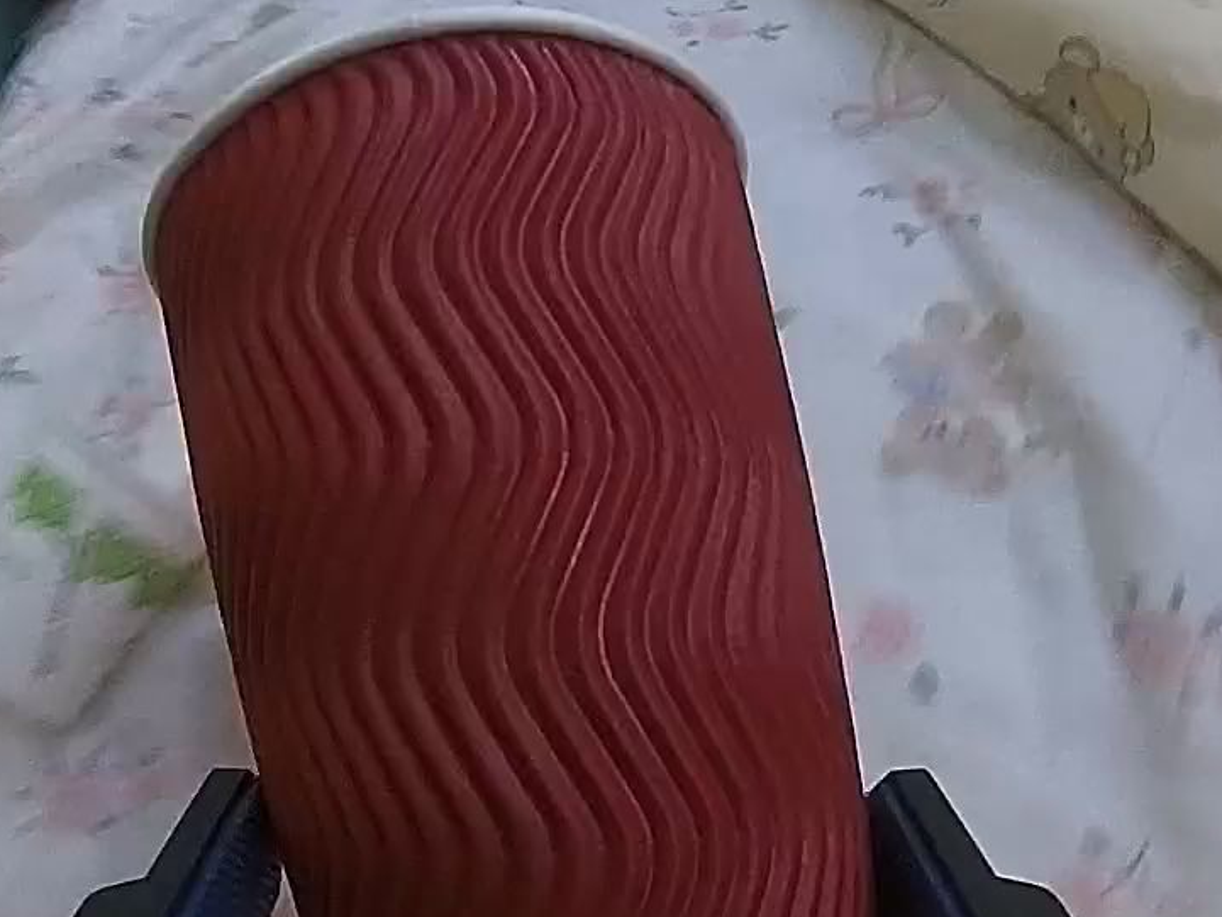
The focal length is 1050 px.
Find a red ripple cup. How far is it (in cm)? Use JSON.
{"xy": [517, 577], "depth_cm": 9.0}
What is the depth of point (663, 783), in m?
0.089
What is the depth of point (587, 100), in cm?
10.0
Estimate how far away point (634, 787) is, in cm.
8.9
